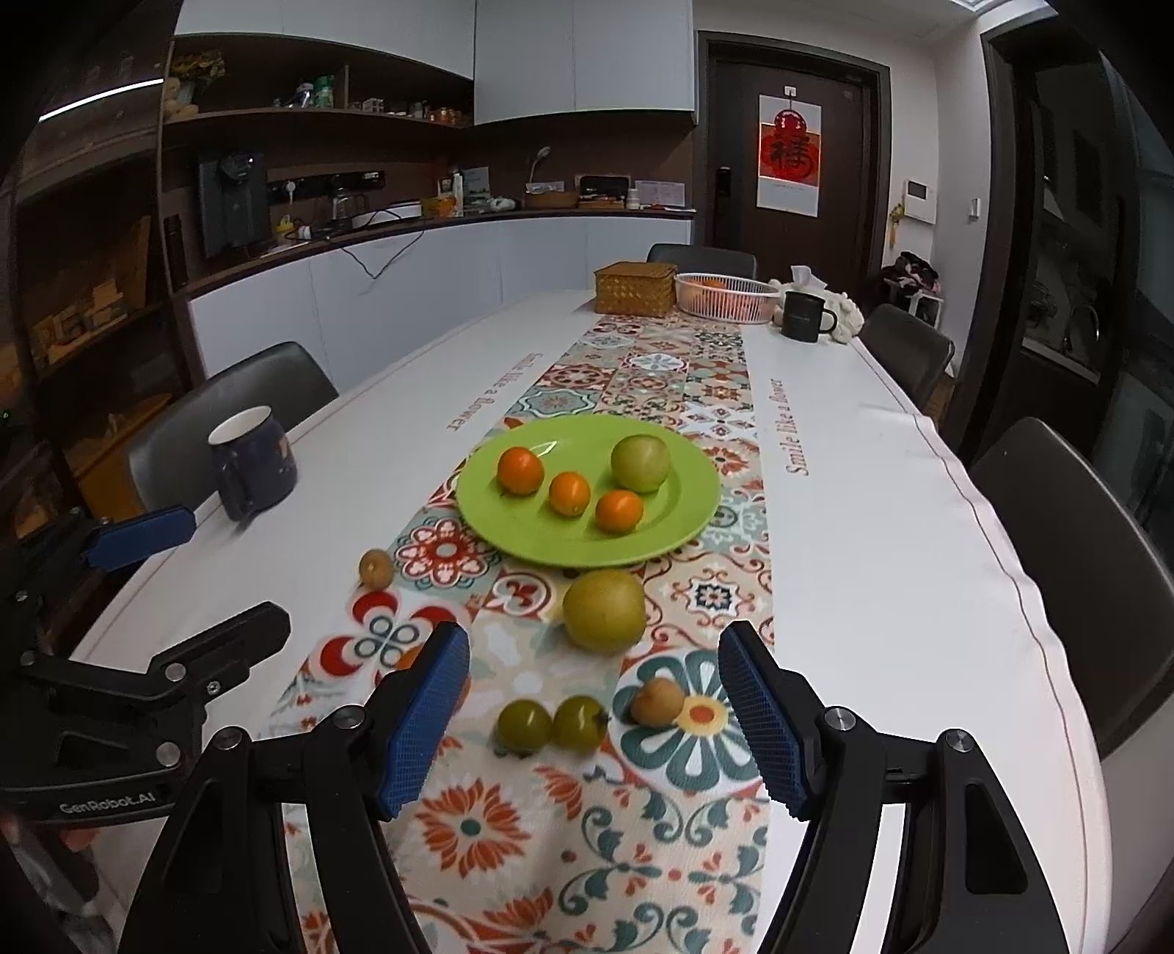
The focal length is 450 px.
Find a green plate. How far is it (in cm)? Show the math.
Position in the image: (523, 528)
Edge pixels: (456, 491), (720, 491)
Apparent size = 720 − 456 = 264 px
True size ≈ 21.6 cm
Depth = focal length × true size ÷ apparent size = 450 × 21.6 ÷ 264 = 36.8 cm
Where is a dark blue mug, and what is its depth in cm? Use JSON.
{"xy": [254, 465], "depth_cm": 34.7}
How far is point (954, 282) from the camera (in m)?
1.368
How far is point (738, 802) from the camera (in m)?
0.184
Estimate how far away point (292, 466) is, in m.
0.398
